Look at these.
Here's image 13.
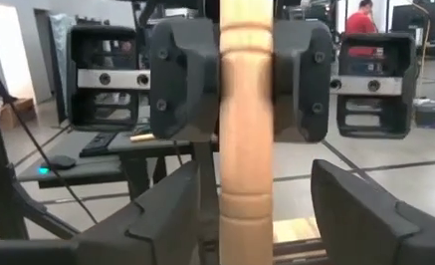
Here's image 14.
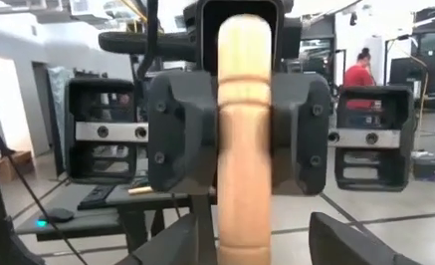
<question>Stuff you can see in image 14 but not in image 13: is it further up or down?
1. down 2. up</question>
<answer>2.</answer>
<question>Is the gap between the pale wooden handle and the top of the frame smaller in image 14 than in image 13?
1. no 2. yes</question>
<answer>1.</answer>
